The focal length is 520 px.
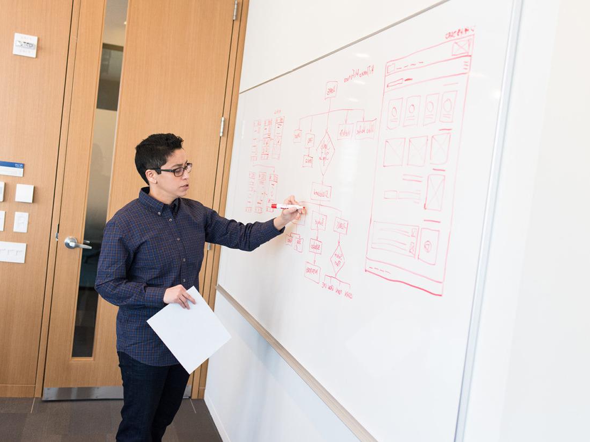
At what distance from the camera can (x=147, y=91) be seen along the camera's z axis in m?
3.33

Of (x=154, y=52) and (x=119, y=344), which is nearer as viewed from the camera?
(x=119, y=344)

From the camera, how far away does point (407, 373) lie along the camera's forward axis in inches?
52.7

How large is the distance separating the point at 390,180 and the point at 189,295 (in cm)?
101

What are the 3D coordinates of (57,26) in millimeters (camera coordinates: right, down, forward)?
(-1440, -1178, 3137)

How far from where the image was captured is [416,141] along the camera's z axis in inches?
54.1

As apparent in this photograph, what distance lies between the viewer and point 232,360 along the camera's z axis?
299 cm

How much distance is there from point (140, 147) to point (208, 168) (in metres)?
1.27

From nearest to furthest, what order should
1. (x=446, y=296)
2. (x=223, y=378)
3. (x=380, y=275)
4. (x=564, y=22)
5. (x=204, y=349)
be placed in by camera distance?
(x=564, y=22) < (x=446, y=296) < (x=380, y=275) < (x=204, y=349) < (x=223, y=378)

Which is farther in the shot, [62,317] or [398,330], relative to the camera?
[62,317]

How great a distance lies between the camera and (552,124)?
3.33ft

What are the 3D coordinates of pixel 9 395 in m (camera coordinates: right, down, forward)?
(-1.78, 1.09, 3.24)

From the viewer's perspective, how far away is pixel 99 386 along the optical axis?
3.37 meters

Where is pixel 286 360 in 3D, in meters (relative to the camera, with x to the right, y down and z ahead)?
(-0.03, 0.56, 2.09)

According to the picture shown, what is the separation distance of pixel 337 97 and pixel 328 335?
0.85m

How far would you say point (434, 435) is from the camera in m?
1.22

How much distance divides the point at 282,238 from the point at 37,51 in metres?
2.03

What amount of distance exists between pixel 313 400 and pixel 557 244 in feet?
3.75

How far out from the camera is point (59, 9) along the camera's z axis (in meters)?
3.13

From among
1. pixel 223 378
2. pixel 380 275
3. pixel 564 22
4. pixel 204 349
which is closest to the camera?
pixel 564 22

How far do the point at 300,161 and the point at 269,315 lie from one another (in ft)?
2.39

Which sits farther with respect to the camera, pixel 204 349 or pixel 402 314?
pixel 204 349

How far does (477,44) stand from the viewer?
46.3 inches
